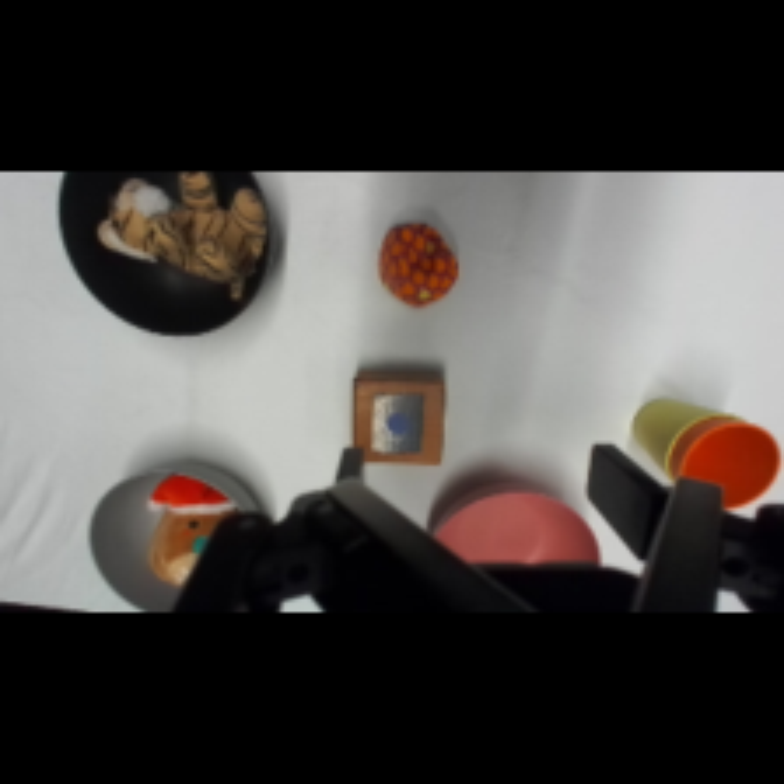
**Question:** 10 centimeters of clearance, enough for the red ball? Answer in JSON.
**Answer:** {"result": true}

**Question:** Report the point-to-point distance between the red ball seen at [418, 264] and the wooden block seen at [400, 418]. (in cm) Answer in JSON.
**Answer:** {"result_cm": 14.4}

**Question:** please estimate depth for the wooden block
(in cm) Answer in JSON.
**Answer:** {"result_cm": 41.3}

